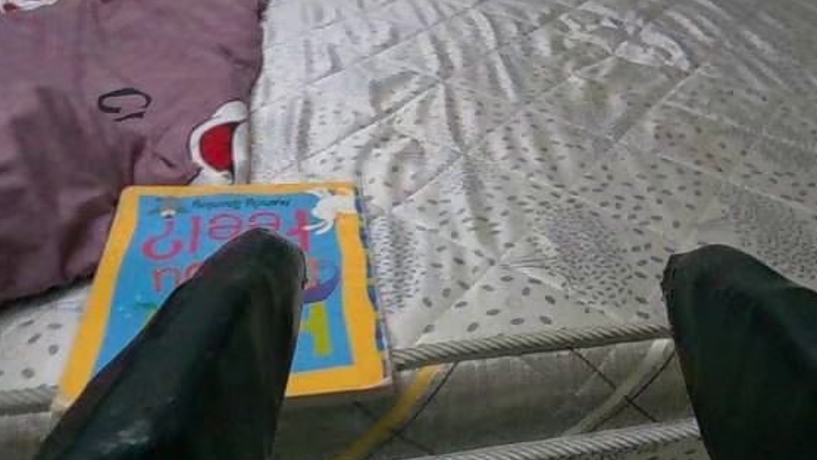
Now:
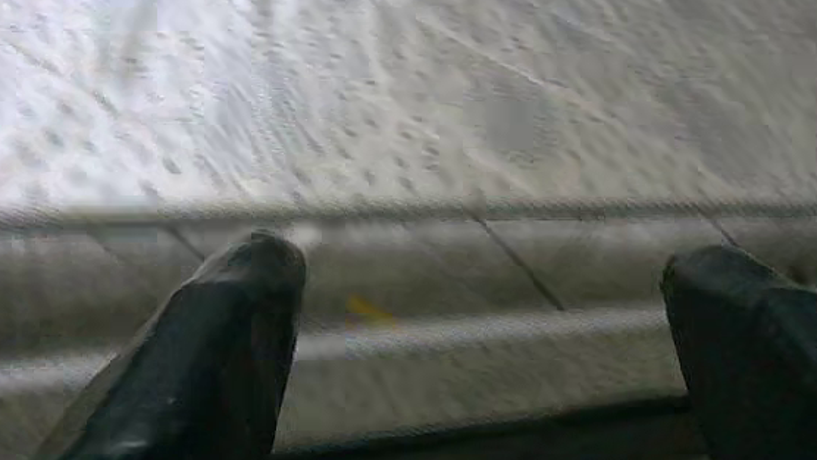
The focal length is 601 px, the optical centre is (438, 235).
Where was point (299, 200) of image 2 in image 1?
[645, 318]
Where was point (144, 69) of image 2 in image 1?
[494, 225]
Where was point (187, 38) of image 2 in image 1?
[510, 197]
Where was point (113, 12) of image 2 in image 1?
[453, 182]
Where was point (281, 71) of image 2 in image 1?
[586, 215]
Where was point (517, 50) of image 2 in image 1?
[755, 175]
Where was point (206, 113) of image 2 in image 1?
[553, 255]
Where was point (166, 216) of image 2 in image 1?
[562, 337]
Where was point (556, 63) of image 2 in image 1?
[790, 182]
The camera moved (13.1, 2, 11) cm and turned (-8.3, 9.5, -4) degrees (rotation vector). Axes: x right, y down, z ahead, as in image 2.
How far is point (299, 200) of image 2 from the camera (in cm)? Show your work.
Same point in image 1: (645, 318)
Lens distortion: small
Without the rotation = (645, 318) rotated by (8.3, -9.5, 4) degrees = (534, 239)
Disparity in x = 534 − 299 = 235 px
Pixels from centre = 534 − 438 = 96 px
Depth = (focal length × move right − pixels from centre × move ahead) ÷ disparity = (601 × 13.1 − 96 × 11) ÷ 235 = (7873.1 − 1056) ÷ 235 = 6817.1 ÷ 235 = 29.0 cm
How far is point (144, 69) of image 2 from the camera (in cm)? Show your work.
Same point in image 1: (494, 225)
Lens distortion: small
Without the rotation = (494, 225) rotated by (8.3, -9.5, 4) degrees = (398, 138)
Disparity in x = 398 − 144 = 254 px
Pixels from centre = 398 − 438 = -40 px
Depth = (focal length × move right − pixels from centre × move ahead) ÷ disparity = (601 × 13.1 − (-40) × 11) ÷ 254 = (7873.1 − (-440)) ÷ 254 = 8313.1 ÷ 254 = 32.7 cm
